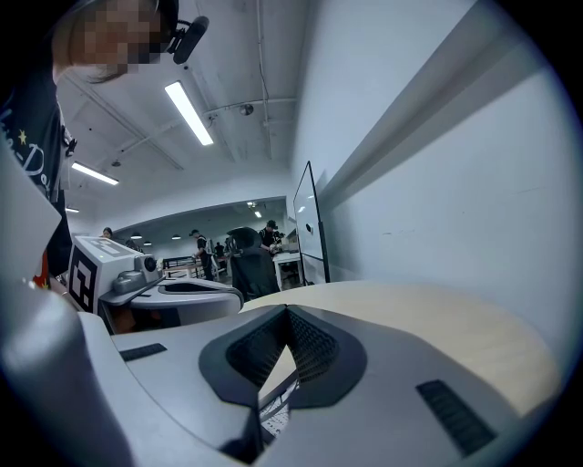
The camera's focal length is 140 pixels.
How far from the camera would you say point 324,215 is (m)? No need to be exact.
1.7
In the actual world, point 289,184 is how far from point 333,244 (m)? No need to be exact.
1.9
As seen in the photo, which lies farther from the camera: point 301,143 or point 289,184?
point 289,184
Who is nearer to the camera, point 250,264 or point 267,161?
point 250,264
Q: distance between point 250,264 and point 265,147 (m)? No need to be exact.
2.6
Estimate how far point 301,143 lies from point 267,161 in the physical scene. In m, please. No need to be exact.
1.4
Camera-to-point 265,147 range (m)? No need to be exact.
2.5
